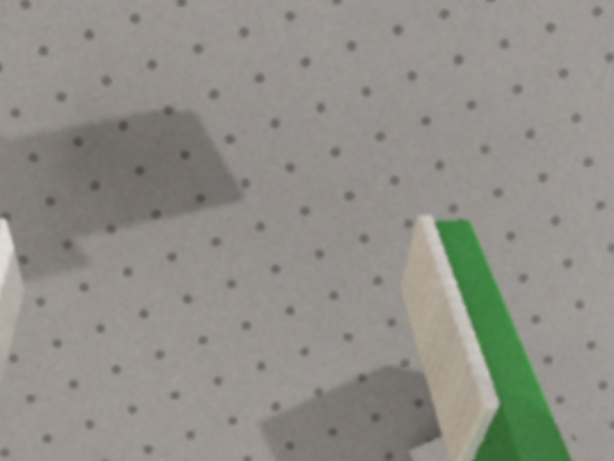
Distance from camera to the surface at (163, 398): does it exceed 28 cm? Nope
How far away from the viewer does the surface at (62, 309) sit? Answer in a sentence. Seen from the camera, the surface at (62, 309) lies at a depth of 17.0 cm.
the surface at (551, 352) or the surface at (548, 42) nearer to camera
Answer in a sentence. Weighing the surface at (551, 352) against the surface at (548, 42) for camera distance, the nearer is the surface at (548, 42).
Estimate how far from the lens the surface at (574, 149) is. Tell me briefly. The depth at the surface at (574, 149) is 17.9 cm.
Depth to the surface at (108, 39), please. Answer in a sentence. Judging by eye, the surface at (108, 39) is 15.2 cm from the camera.
